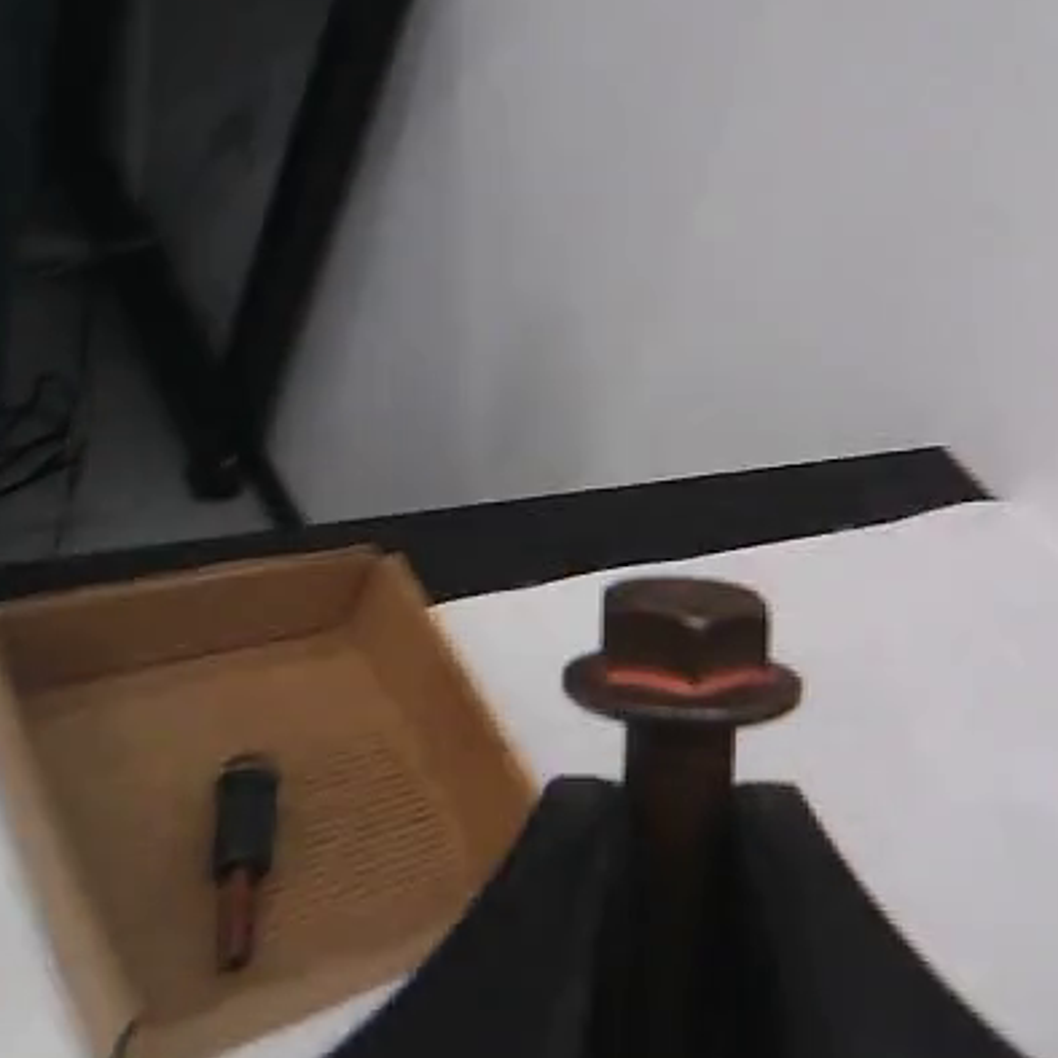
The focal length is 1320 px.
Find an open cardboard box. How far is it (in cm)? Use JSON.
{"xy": [170, 616], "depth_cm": 48.4}
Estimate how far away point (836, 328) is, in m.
0.963
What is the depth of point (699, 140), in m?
1.044
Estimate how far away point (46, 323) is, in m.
1.725
